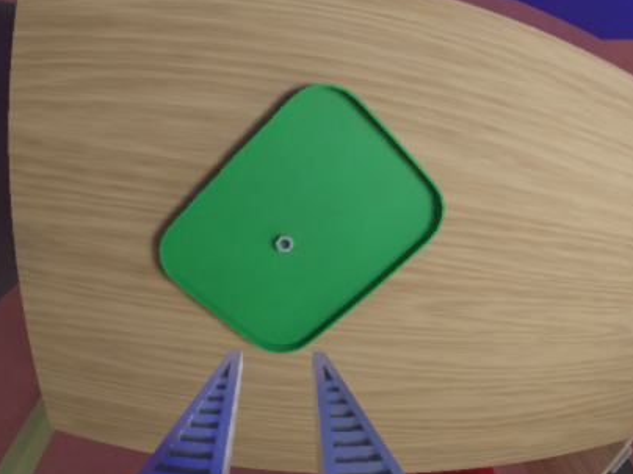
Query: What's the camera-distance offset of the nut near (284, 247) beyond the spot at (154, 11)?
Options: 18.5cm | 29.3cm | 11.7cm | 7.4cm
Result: 7.4cm
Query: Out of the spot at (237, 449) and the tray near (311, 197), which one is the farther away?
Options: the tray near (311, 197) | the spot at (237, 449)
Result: the spot at (237, 449)
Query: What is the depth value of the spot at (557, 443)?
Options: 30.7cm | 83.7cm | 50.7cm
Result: 50.7cm
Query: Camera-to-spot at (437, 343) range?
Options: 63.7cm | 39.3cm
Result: 39.3cm
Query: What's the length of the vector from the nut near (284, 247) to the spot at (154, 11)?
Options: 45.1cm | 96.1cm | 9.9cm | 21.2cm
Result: 21.2cm
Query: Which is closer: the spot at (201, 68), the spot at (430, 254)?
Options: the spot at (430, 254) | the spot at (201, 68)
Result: the spot at (201, 68)
